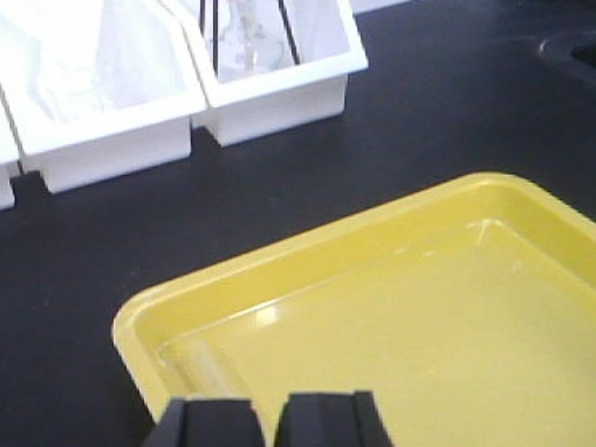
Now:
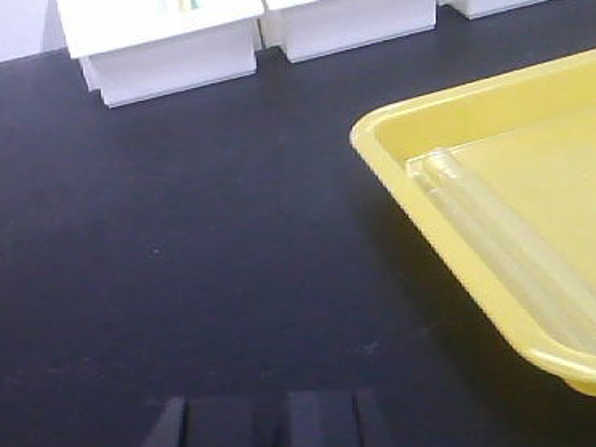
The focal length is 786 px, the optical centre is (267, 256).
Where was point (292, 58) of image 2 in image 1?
[52, 189]
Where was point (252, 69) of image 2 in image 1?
[9, 203]
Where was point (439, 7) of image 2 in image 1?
[194, 131]
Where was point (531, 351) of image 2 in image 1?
out of view
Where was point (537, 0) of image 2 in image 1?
[280, 128]
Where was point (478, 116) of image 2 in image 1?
[227, 295]
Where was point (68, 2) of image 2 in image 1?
out of view
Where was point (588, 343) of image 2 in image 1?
out of view
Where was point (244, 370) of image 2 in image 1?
out of view
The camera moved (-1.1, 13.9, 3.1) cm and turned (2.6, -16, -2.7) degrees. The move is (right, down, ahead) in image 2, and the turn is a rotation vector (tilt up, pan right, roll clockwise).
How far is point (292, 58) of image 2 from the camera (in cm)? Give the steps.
Same point in image 1: (52, 189)
Lens distortion: small
With the camera's turn undone = (52, 189) rotated by (-2.6, 16, 2.7) degrees = (279, 222)
Shift in y = 222 − 58 = 164 px
Pixels from centre = 222 − 256 = -34 px
Depth = (focal length × move down − pixels from centre × move ahead) / shift = (786 × 13.9 − (-34) × 3.1) / 164 = (10925.4 − (-105.4)) / 164 = 11030.8 / 164 = 67.3 cm
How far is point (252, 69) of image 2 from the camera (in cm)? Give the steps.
Same point in image 1: (9, 203)
Lens distortion: small
With the camera's turn undone = (9, 203) rotated by (-2.6, 16, 2.7) degrees = (239, 234)
Shift in y = 234 − 69 = 165 px
Pixels from centre = 234 − 256 = -22 px
Depth = (focal length × move down − pixels from centre × move ahead) / shift = (786 × 13.9 − (-22) × 3.1) / 165 = (10925.4 − (-68.2)) / 165 = 10993.6 / 165 = 66.6 cm
